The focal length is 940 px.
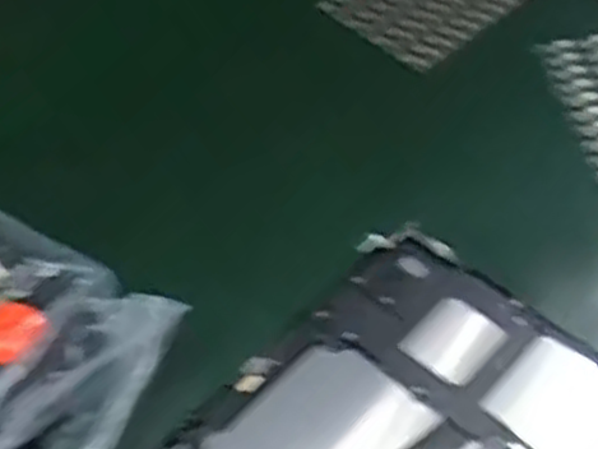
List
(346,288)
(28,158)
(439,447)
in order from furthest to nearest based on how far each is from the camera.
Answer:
(28,158), (346,288), (439,447)

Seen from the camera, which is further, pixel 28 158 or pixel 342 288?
pixel 28 158

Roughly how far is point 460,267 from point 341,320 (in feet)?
0.173

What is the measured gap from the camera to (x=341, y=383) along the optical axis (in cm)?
34.3

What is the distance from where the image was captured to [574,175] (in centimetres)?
43.7

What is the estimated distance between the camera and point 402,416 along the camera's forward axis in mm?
334

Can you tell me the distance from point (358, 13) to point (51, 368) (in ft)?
0.836

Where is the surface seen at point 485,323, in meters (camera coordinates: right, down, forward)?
(0.071, 0.037, 0.353)

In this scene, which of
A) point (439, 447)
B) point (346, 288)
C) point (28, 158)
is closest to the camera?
point (439, 447)

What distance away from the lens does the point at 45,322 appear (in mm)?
384

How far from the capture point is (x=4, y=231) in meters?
0.413

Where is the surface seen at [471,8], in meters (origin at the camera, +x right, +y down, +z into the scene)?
(0.092, -0.116, 0.503)

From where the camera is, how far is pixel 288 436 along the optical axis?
33.0 centimetres

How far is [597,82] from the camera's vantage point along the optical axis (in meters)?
0.467

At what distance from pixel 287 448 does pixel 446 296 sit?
86mm

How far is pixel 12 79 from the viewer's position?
110.7 centimetres

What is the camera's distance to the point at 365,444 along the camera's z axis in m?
0.327

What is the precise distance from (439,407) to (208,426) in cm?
8.3

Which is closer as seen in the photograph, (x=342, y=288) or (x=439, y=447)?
(x=439, y=447)

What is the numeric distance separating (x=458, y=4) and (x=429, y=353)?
0.232m

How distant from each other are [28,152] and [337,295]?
2.809ft

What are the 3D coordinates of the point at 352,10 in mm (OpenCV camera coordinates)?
(29, -114, 506)
